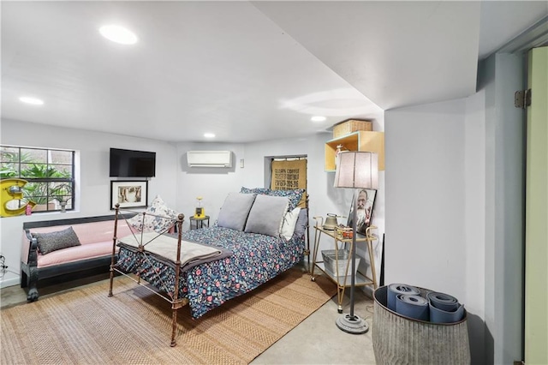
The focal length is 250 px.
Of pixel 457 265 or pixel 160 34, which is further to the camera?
pixel 457 265

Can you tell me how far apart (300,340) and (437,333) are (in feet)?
4.04

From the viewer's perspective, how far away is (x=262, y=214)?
346 cm

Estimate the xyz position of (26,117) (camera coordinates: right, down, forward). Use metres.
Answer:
(-3.02, -0.79, 3.05)

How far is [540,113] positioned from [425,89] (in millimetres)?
509

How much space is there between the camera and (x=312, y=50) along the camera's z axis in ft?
3.38

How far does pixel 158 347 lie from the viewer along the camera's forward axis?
6.61 feet

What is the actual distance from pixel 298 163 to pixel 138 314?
119 inches

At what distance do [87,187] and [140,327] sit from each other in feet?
8.53

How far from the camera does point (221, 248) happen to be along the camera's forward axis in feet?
8.65

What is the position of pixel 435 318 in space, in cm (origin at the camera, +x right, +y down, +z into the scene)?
(85, 72, 131)

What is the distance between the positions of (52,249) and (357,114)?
13.0 ft

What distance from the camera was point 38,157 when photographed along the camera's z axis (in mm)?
3514

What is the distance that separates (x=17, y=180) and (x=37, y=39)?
75 cm

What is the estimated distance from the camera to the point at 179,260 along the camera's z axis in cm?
209

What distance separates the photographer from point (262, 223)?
3.39 metres

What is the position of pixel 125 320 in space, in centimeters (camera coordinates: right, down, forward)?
(-141, 131, 236)

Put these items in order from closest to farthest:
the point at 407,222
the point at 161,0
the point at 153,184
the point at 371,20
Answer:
the point at 371,20 → the point at 161,0 → the point at 407,222 → the point at 153,184

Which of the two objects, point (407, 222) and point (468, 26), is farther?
point (407, 222)

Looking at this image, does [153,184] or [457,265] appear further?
[153,184]

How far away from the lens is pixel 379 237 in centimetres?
278

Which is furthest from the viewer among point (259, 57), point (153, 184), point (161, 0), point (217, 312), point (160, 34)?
point (153, 184)

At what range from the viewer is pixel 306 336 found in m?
2.20
